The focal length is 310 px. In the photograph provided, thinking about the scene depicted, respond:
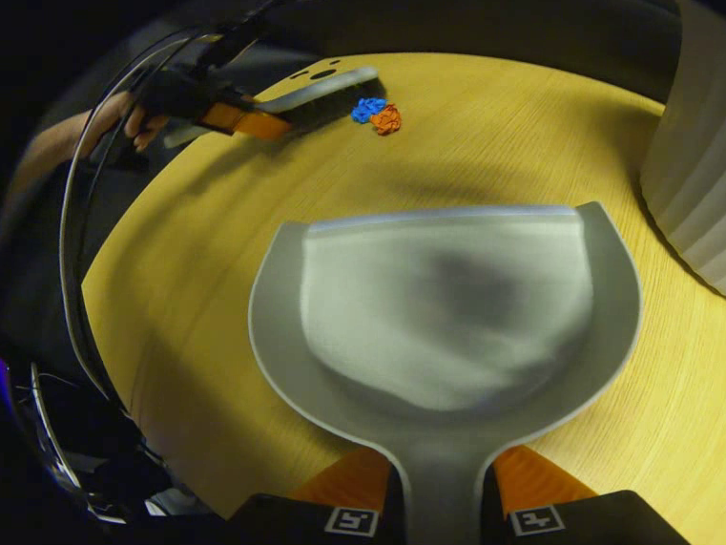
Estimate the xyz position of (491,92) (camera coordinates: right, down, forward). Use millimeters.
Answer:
(127, -240, 271)

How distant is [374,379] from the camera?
0.483ft

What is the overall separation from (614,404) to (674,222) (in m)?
0.140

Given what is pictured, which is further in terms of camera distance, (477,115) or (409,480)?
(477,115)

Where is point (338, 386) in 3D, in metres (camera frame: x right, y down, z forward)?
(-0.015, 0.065, 0.148)

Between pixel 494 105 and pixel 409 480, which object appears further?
pixel 494 105

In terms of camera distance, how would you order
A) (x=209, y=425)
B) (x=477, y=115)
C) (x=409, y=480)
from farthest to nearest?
(x=477, y=115)
(x=209, y=425)
(x=409, y=480)

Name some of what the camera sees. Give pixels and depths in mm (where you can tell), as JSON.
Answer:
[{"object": "desk", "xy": [715, 407]}, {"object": "dustpan", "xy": [448, 311], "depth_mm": 151}]

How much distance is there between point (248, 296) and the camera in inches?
8.98

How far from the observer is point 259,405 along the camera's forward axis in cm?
18.3

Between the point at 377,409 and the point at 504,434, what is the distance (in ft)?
0.208

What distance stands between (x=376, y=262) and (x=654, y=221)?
206 millimetres

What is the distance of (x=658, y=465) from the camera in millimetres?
74

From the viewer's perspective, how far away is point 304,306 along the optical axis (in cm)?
18.1

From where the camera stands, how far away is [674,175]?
0.104 metres

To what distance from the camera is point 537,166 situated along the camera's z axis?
0.654 ft

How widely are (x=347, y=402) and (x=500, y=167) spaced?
0.213 metres

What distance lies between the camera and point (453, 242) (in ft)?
0.542
